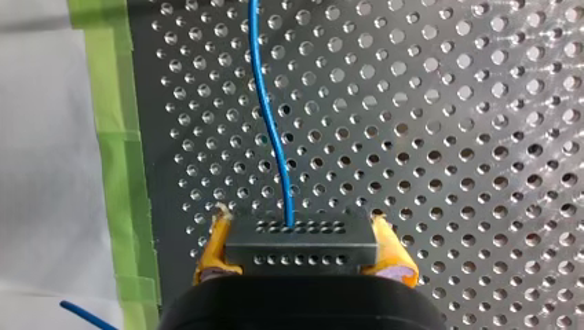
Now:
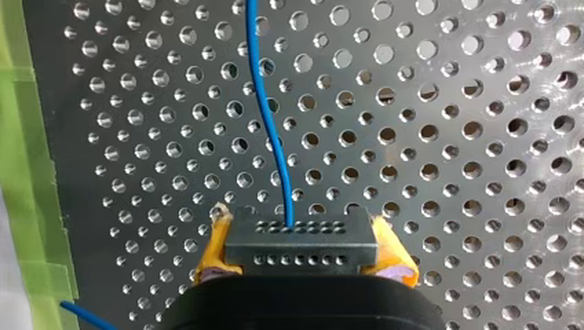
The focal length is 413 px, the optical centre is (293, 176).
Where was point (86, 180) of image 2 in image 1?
[174, 214]
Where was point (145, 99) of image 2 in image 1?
[222, 156]
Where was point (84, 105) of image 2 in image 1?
[176, 159]
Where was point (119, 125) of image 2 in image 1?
[202, 174]
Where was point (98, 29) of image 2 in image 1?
[190, 106]
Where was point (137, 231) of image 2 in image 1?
hidden
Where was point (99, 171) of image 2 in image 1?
[184, 207]
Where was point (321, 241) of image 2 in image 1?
moved
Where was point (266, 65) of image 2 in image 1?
[313, 134]
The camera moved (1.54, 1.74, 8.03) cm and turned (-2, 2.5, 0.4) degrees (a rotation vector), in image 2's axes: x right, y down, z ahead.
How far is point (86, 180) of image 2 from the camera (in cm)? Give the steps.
Match in image 1: (174, 214)
Lens distortion: small
Without the rotation = (174, 214) rotated by (2, -2.5, -0.4) degrees = (155, 201)
Parallax in x = 155 - 86 = 69 px
Pixels from centre = 155 - 293 = -138 px
Depth = (focal length · move right - pixels from centre · move ahead) / parallax = (413 · 1.54 - (-138) · 8.03) / 69 = (636.02 - (-1108.14)) / 69 = 1744.16 / 69 = 25.3 cm
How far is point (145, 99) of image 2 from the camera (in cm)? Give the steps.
Match in image 1: (222, 156)
Lens distortion: small
Without the rotation = (222, 156) rotated by (2, -2.5, -0.4) degrees = (203, 142)
Parallax in x = 203 - 145 = 58 px
Pixels from centre = 203 - 293 = -90 px
Depth = (focal length · move right - pixels from centre · move ahead) / parallax = (413 · 1.54 - (-90) · 8.03) / 58 = (636.02 - (-722.7)) / 58 = 1358.72 / 58 = 23.4 cm
